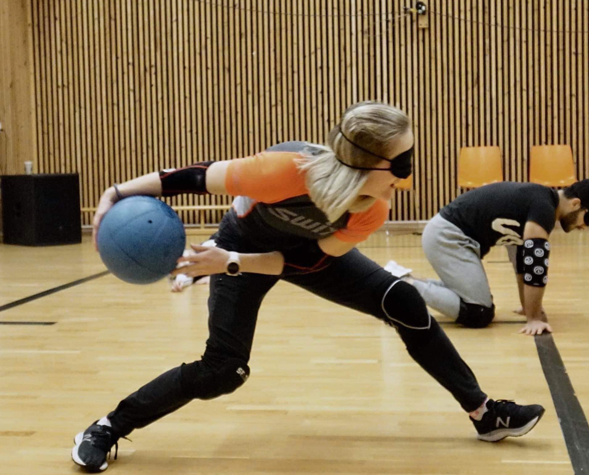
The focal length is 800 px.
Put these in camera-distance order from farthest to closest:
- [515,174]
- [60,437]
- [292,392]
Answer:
[515,174] → [292,392] → [60,437]

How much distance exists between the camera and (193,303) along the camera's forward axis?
20.2 feet

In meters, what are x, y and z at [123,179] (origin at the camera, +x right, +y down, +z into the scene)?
(-2.57, -0.87, 12.07)

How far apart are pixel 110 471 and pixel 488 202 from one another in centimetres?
306

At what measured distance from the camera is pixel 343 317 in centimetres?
551

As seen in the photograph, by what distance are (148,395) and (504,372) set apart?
193cm

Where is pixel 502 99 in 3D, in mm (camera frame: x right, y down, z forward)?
(2941, -1950, 11356)

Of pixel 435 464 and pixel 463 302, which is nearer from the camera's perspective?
pixel 435 464

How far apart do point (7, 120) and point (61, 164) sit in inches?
43.6

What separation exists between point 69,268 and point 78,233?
271 cm

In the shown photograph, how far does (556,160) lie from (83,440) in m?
9.06

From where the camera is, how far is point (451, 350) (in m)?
2.89

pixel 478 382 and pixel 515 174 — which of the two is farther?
pixel 515 174

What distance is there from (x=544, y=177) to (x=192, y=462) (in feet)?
28.8

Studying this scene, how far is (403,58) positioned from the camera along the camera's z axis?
37.6 ft

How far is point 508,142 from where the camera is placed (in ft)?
37.3

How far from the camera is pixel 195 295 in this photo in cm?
655

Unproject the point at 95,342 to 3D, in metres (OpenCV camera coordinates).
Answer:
(-1.19, 0.63, 4.82)

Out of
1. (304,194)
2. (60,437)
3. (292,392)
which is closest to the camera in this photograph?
(304,194)

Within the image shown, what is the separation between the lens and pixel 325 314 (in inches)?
222

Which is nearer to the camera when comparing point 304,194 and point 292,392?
point 304,194

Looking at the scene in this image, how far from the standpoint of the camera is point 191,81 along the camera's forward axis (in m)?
11.8

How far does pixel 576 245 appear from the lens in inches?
365
